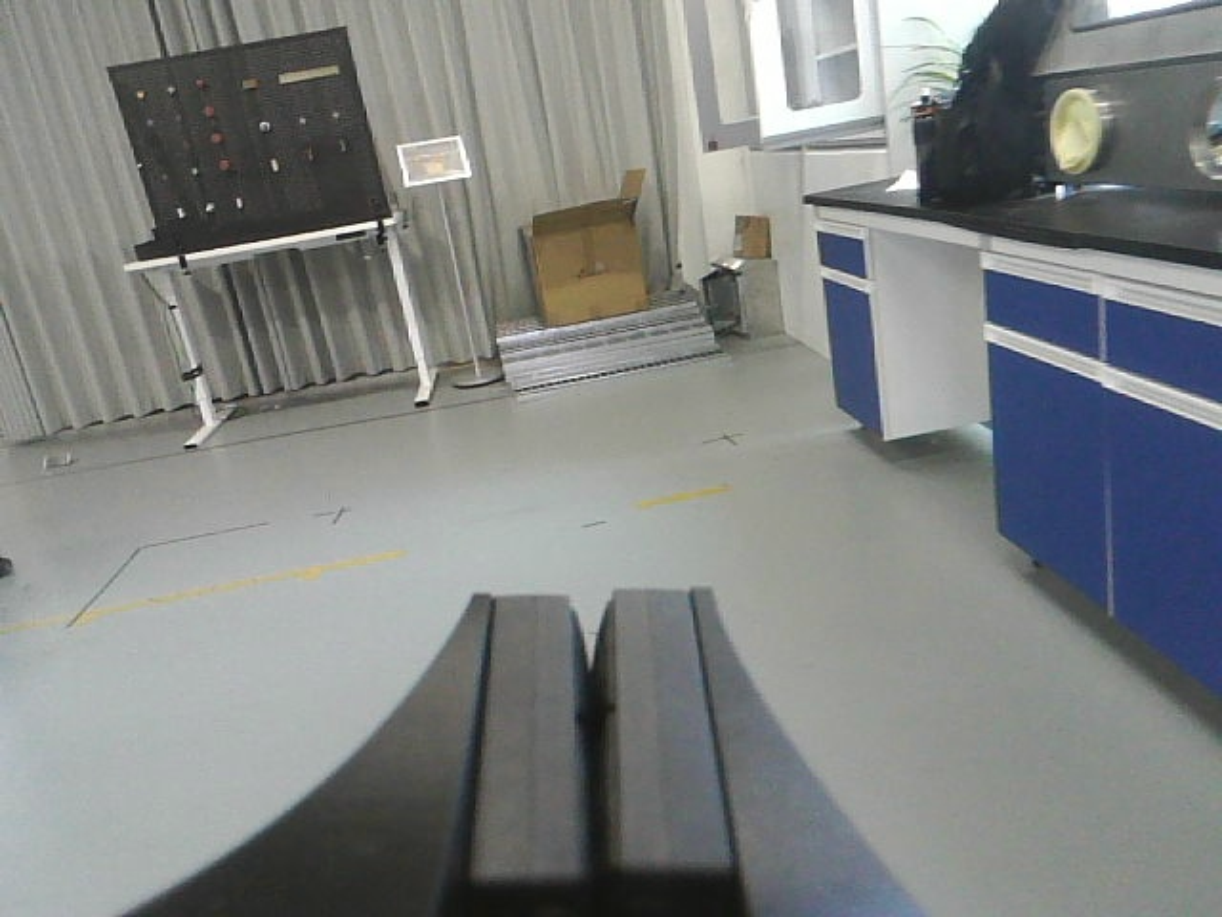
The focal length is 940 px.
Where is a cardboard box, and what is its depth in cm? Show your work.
Pixel: (583, 247)
Edges: (533, 248), (640, 246)
Size in pixels = √((640 - 533)² + (248 - 246)²) = 107 px
Actual size ≈ 49.3 cm
Depth = focal length · actual size / size in pixels = 940 · 49.3 / 107 = 433.1 cm
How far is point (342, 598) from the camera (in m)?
2.428
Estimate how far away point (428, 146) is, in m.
4.236
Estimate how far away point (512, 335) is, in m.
4.371
